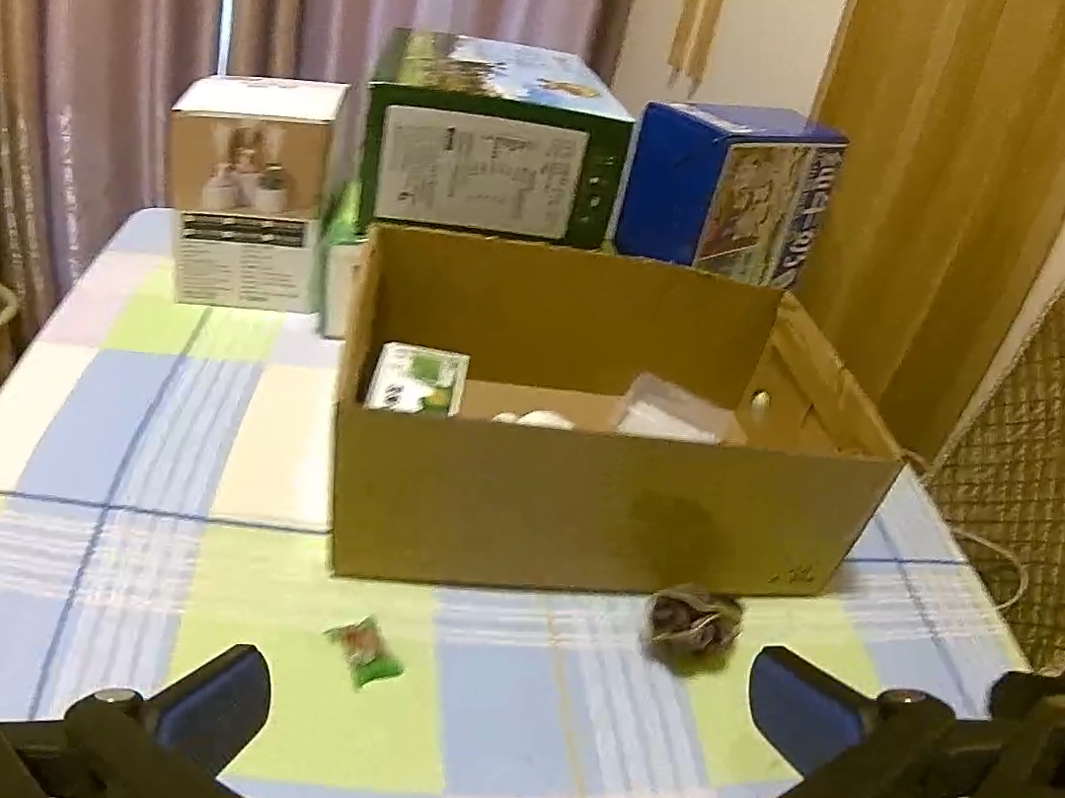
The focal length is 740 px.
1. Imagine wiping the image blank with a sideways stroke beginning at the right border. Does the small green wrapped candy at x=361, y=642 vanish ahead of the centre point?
No
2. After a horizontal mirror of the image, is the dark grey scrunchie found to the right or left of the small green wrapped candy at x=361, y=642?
Left
